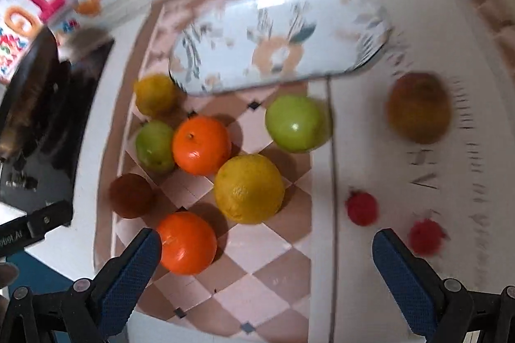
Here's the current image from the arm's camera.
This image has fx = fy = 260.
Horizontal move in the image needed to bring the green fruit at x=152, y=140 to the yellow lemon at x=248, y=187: right.
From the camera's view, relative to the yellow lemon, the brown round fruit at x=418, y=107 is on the right.
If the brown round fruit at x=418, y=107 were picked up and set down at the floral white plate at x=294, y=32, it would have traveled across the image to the left.
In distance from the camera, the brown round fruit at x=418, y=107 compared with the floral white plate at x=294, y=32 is closer.
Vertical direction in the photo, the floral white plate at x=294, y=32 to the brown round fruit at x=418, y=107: down.
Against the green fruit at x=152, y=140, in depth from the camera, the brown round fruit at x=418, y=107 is closer.
